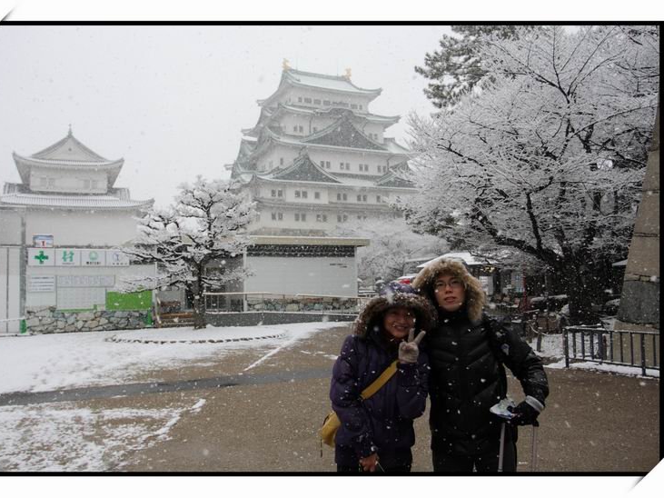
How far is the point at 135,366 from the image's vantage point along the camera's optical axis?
7.16 meters

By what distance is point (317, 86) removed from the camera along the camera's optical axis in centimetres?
2511

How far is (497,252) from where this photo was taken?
10.4 meters

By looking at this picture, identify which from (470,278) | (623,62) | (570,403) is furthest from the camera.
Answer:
(623,62)

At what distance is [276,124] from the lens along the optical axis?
2476 centimetres

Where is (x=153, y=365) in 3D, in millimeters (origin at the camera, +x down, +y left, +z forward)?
(1777, 2726, 7200)

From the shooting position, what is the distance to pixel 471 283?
2.19 metres

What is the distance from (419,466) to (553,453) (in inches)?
37.8

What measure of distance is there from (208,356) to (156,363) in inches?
34.3

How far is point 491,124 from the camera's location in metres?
7.54

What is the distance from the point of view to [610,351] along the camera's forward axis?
5681mm

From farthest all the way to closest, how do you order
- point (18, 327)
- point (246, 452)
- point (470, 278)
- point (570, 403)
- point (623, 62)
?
point (18, 327), point (623, 62), point (570, 403), point (246, 452), point (470, 278)

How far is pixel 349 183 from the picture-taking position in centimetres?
1941

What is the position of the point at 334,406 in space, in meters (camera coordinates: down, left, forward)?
(0.66, -0.01, 2.00)

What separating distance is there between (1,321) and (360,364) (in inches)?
478

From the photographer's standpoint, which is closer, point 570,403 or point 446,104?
point 570,403

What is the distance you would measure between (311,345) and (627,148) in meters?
6.29

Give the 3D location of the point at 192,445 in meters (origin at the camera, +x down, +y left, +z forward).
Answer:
(1.52, 1.08, 3.66)

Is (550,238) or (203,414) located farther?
(550,238)

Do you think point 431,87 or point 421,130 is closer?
point 421,130

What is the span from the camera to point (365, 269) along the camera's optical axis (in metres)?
16.2

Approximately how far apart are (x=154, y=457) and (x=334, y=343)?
5954mm

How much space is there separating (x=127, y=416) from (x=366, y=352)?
132 inches
